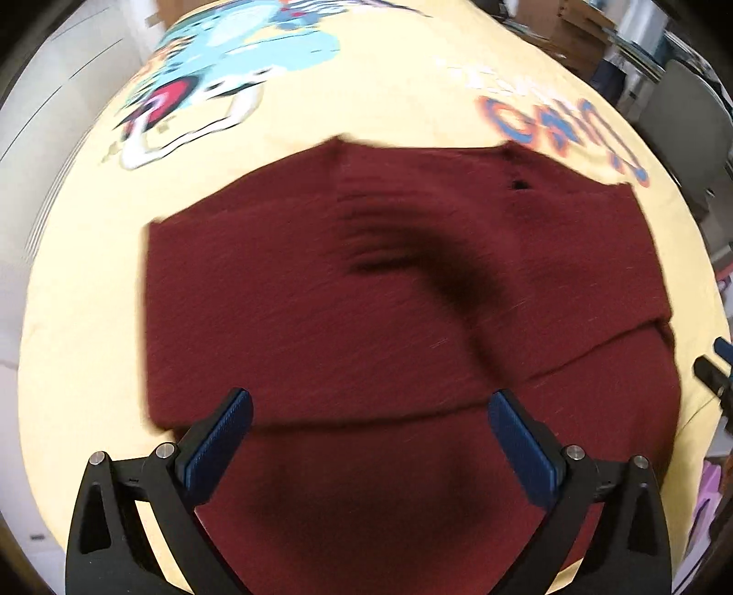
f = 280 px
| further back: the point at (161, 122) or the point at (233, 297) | point at (161, 122) |
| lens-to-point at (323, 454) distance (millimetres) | 138 |
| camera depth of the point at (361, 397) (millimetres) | 145 |
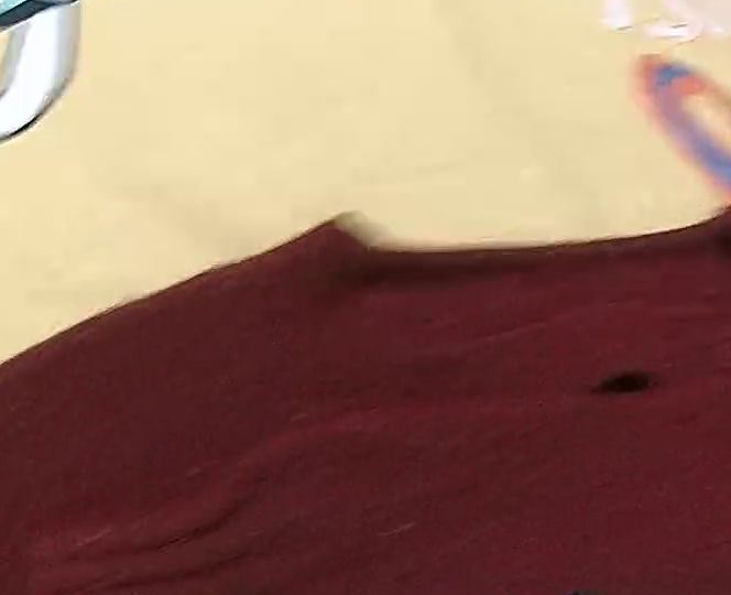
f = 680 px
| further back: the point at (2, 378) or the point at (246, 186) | point at (246, 186) |
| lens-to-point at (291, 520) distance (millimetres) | 172 |
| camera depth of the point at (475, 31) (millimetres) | 361 |
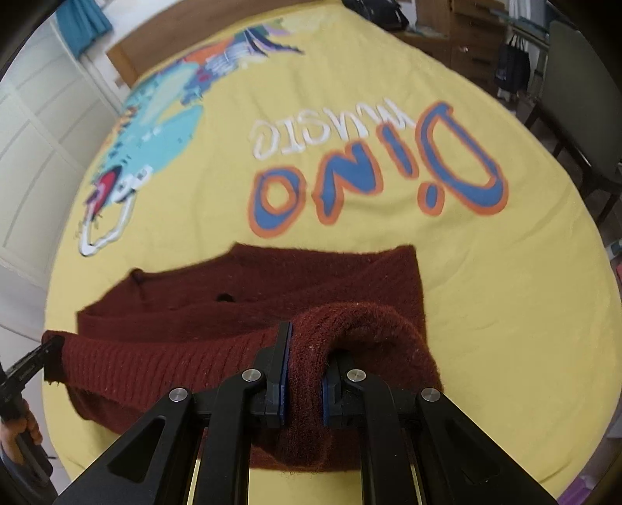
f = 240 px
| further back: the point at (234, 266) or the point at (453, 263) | point at (234, 266) |
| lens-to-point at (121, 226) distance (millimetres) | 383 |
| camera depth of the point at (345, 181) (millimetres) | 286 |
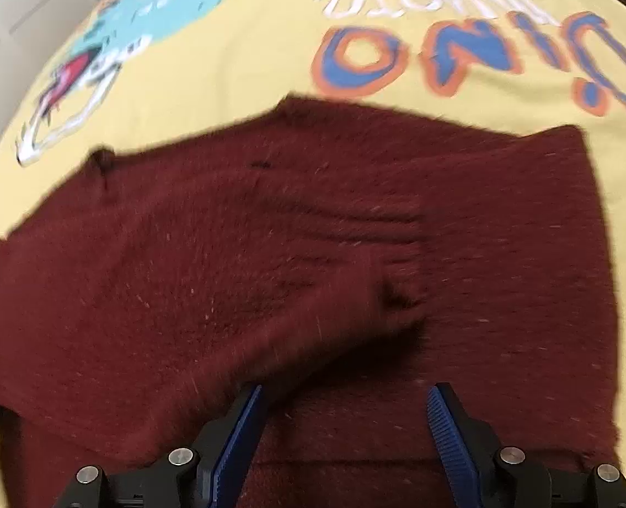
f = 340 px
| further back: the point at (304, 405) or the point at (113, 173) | point at (113, 173) |
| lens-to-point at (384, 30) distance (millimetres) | 264 |
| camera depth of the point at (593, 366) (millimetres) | 108 |
